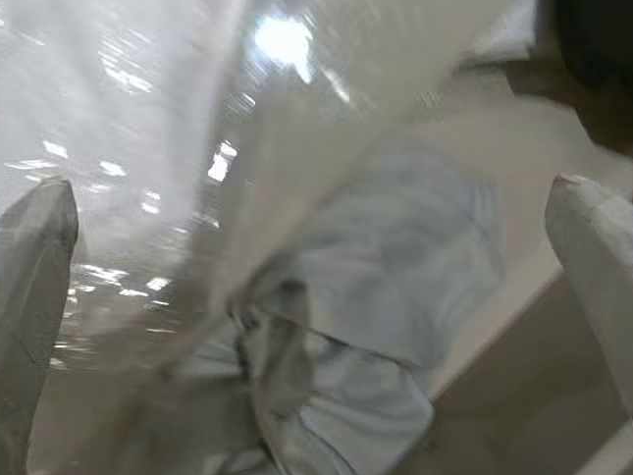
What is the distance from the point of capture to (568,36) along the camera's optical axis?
0.402 metres

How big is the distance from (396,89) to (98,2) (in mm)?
107

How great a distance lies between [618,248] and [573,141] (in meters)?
0.380

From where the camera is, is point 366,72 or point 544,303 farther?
point 544,303

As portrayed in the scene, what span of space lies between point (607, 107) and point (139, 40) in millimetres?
356

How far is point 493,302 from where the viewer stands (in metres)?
0.456

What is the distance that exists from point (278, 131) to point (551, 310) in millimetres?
281

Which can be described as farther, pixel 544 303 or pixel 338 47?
pixel 544 303

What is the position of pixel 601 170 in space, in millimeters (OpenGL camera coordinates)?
(198, 48, -469)

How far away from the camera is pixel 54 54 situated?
207 millimetres

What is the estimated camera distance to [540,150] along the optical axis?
46.3 centimetres

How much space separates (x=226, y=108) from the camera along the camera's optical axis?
0.224 m

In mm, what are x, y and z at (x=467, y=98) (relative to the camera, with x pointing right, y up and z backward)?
(104, 97, -458)

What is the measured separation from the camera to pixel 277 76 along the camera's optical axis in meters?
0.224

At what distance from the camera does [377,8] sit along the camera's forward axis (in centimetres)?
22.9

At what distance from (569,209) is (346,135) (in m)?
0.117

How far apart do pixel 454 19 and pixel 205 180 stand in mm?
107

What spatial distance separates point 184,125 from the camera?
0.728 feet

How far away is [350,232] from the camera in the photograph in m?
0.399

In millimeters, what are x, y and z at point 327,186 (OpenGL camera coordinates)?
(3, 19, -237)
